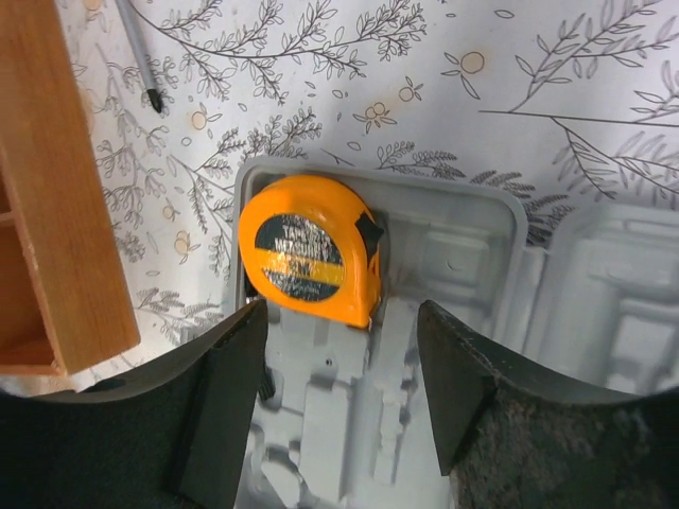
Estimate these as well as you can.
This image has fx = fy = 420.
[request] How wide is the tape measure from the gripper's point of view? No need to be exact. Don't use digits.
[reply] sixty millimetres
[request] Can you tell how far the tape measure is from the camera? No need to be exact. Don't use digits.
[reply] one hundred sixty millimetres
